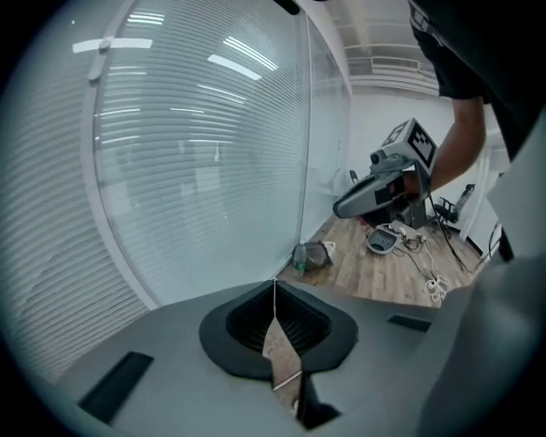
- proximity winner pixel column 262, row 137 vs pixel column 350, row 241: Pixel column 262, row 137
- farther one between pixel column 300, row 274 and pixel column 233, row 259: Pixel column 300, row 274
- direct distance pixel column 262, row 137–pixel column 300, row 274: 1014mm
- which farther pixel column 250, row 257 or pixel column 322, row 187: Pixel column 322, row 187
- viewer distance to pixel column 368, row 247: 1285mm
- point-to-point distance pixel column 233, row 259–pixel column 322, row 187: 1289mm
